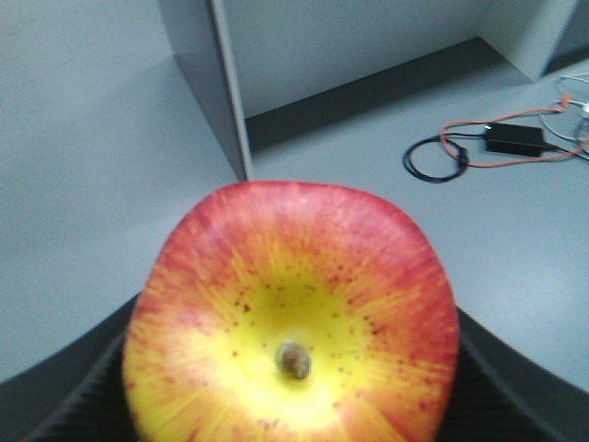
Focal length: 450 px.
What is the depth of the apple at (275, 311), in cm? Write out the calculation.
Actual size ≈ 6.1 cm
Edges: (133, 311), (456, 311)
Size in pixels = 456 − 133 = 323 px
Depth = focal length × actual size / size in pixels = 450 × 6.1 / 323 = 8.5 cm
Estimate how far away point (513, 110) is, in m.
1.584
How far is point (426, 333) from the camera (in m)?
0.083
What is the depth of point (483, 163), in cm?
144.6
